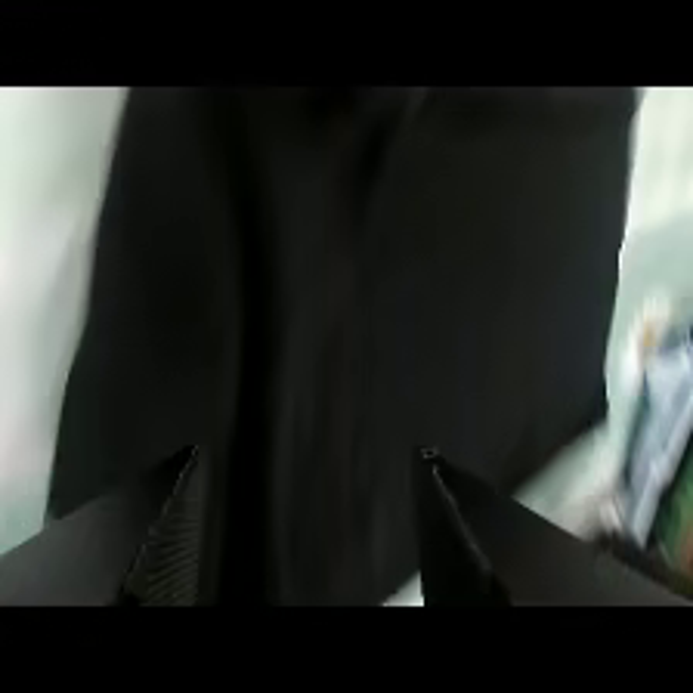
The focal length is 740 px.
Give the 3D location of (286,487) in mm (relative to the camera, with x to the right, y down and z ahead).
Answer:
(-19, 67, 388)

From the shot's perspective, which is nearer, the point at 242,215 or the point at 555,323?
the point at 242,215

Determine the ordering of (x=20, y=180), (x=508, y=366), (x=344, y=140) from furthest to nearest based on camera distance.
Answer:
1. (x=508, y=366)
2. (x=344, y=140)
3. (x=20, y=180)

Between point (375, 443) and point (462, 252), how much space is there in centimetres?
12.7

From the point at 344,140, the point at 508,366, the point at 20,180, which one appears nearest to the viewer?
the point at 20,180

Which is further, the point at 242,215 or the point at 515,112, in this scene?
the point at 515,112

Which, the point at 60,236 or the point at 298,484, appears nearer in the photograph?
the point at 60,236

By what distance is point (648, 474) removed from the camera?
818 millimetres

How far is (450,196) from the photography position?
1.402 ft

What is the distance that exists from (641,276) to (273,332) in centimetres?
45.5

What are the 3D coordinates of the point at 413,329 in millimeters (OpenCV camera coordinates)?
(53, -17, 440)

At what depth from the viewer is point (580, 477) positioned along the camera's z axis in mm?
714

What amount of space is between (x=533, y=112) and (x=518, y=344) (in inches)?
6.37

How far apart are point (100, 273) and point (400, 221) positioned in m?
0.18

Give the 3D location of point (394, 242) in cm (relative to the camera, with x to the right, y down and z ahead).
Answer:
(3.9, -6.3, 40.4)

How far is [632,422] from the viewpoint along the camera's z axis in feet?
2.55

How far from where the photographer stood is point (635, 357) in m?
0.72

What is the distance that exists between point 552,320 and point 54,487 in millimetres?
399

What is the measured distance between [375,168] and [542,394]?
0.956 ft

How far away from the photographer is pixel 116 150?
10.90 inches

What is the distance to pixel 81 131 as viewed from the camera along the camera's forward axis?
0.873 ft

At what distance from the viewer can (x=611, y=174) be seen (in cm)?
56.8

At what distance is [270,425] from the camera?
36.6 cm
